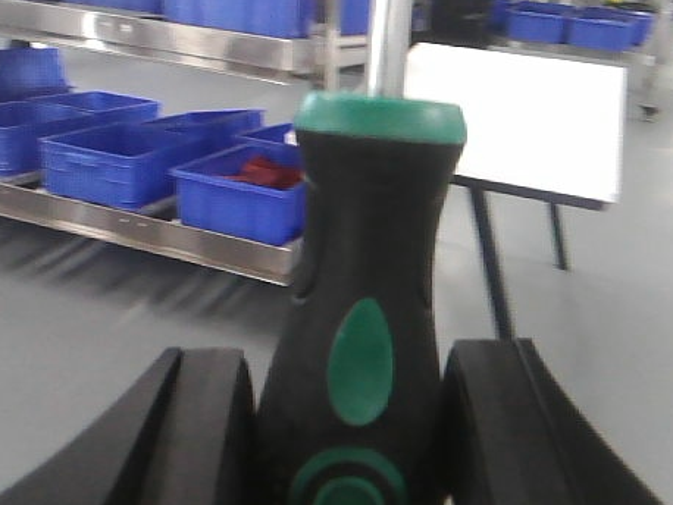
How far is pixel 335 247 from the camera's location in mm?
105

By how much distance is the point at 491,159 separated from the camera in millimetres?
1464

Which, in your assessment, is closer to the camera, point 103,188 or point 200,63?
point 200,63

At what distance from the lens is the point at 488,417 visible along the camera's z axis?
92mm

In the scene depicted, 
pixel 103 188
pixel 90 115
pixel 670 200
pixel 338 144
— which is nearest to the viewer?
pixel 338 144

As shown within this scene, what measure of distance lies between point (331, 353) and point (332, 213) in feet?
0.065

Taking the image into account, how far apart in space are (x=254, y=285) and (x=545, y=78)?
1.096m

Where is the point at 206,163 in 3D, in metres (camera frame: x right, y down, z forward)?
(-0.364, -0.249, 2.032)

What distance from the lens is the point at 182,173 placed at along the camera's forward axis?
6.134 feet

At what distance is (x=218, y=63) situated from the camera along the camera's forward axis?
1636 millimetres

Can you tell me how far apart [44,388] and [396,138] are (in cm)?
193.9

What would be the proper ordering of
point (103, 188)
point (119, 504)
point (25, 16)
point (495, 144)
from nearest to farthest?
point (119, 504)
point (495, 144)
point (25, 16)
point (103, 188)

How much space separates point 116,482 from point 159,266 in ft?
7.900

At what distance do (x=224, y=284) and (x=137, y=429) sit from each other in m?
2.282

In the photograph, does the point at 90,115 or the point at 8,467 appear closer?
the point at 8,467

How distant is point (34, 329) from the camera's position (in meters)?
2.081

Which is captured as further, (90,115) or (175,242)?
(90,115)

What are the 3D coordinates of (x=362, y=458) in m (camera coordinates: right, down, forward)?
(0.004, 0.028, 0.100)

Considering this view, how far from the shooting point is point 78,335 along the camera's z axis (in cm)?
206.1

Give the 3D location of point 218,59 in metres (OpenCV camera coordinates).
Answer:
(-0.269, -0.440, 1.637)

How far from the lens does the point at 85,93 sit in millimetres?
2847

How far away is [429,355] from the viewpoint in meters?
0.108

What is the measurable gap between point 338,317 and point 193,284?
228.1cm
